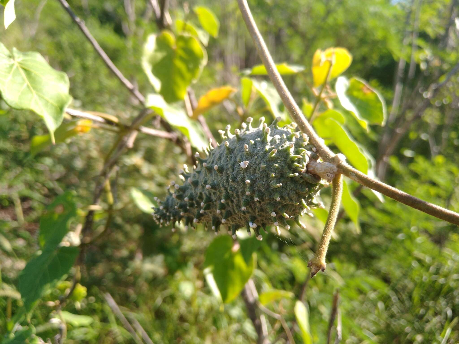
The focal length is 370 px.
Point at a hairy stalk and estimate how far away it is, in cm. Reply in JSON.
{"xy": [328, 228], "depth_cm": 15.7}
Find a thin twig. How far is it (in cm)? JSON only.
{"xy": [122, 126], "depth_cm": 29.0}
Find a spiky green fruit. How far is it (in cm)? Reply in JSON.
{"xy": [246, 182], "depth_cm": 17.1}
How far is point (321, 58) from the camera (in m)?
0.262
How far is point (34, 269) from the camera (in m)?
0.251
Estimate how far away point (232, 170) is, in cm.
17.9
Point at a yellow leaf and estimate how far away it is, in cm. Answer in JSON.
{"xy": [212, 99], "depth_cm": 29.1}
